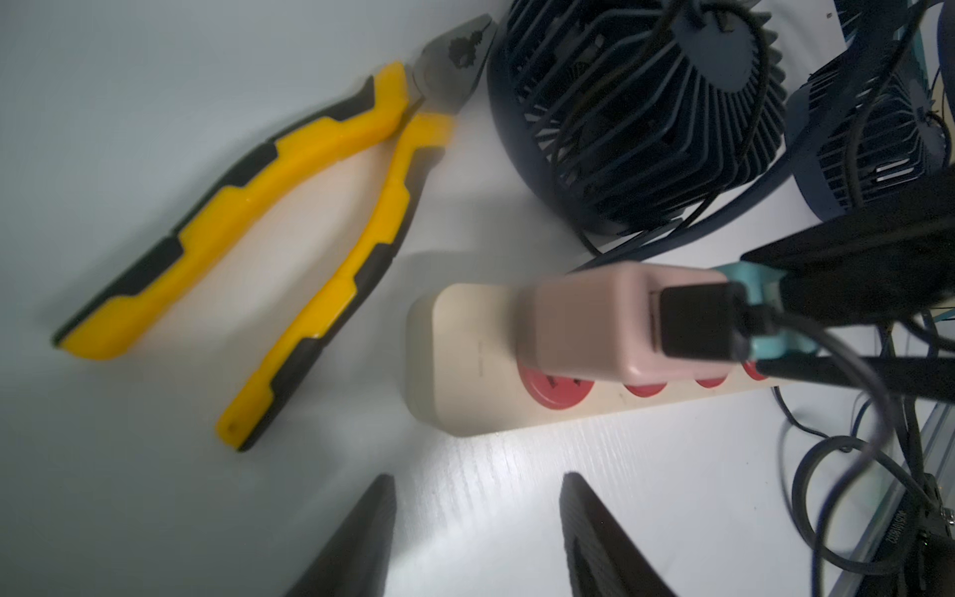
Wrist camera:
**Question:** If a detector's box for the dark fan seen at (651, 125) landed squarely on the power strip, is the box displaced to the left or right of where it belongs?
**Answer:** left

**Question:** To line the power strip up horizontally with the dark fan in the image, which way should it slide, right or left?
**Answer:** right

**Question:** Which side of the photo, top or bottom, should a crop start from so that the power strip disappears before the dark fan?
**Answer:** bottom

